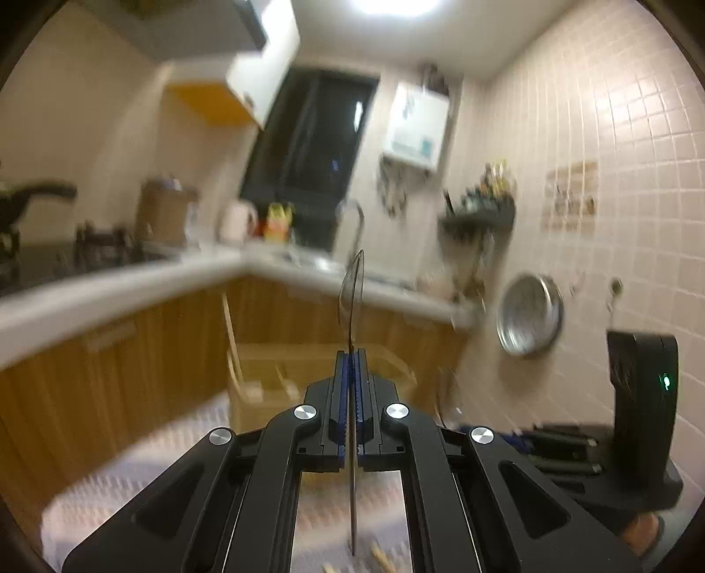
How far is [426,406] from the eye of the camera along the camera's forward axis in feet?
4.057

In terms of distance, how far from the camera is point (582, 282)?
56.1 centimetres

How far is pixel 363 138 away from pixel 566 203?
1.271 meters

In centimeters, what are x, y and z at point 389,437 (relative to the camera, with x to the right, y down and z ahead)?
(1.1, 4.3, 7.3)

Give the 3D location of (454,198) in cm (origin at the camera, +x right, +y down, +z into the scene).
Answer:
(59.2, -55.6, 144.3)

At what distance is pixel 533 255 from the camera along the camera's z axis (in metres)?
0.812

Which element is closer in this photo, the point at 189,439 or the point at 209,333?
the point at 189,439

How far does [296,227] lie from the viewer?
65.30 inches

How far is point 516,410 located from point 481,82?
1.963 metres

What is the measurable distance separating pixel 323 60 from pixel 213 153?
1.049 m

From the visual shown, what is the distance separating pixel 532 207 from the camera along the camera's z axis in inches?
33.30

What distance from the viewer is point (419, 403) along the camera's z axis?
4.036ft

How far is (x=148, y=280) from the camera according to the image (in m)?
0.440

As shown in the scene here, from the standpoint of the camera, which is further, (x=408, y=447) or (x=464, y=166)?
(x=464, y=166)

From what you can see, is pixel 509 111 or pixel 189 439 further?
pixel 509 111

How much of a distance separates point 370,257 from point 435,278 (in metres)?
0.469

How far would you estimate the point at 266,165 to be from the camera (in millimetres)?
1591

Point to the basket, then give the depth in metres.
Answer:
(282, 375), 0.260 metres
